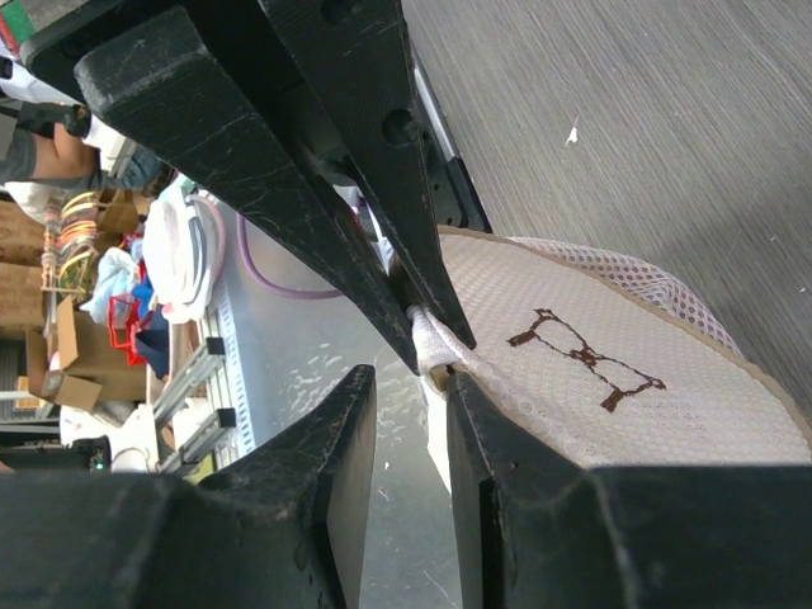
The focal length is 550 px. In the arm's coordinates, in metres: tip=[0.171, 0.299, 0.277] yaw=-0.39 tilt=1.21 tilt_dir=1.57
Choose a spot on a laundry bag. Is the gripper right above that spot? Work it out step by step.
Laundry bag: pixel (604, 360)
Going straight down, the gripper lands at: (719, 391)
Gap right in the picture ≈ 0.021 m (as if seen from straight overhead; perspective puts the point's pixel left of the landing spot)
Gap up in the picture ≈ 0.007 m
Picture right, in the arm's axes = (cos(yaw), sin(yaw)) = (cos(-0.39), sin(-0.39)) = (0.925, -0.380)
Picture up, in the arm's axes = (-sin(yaw), cos(yaw)) = (0.380, 0.925)
Move = gap right × picture right + gap up × picture up = 0.021 × (0.925, -0.380) + 0.007 × (0.380, 0.925) = (0.022, -0.002) m
Goal = tip + move = (0.171, 0.299) + (0.022, -0.002) = (0.193, 0.297) m
Distance to move = √(0.022² + (-0.002)²) = 0.022 m
Lined up (within 0.02 m)? 0.022 ≥ 0.02, so no
